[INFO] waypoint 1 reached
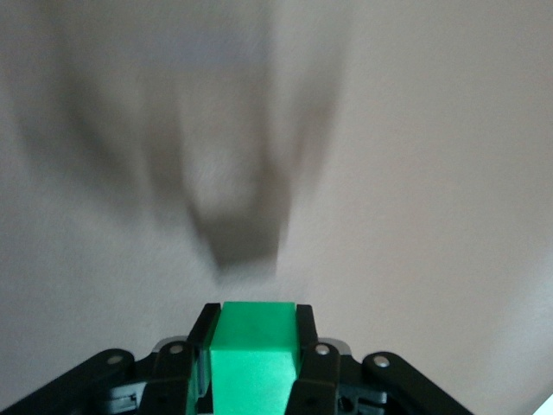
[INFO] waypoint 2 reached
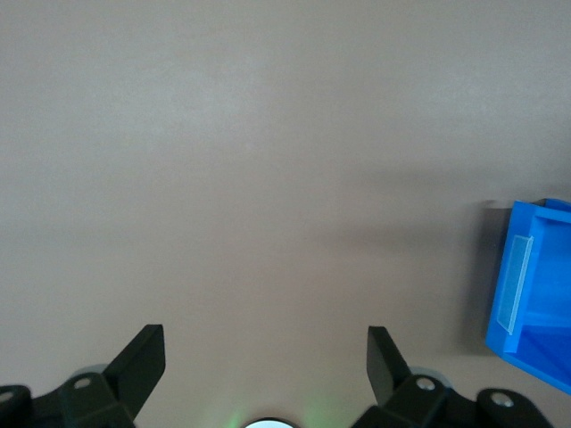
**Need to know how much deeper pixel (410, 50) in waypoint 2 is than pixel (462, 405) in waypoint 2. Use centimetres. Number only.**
40.1

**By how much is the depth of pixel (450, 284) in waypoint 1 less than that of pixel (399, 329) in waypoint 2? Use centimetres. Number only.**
38.0

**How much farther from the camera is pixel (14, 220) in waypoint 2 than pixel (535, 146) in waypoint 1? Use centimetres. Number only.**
42.3

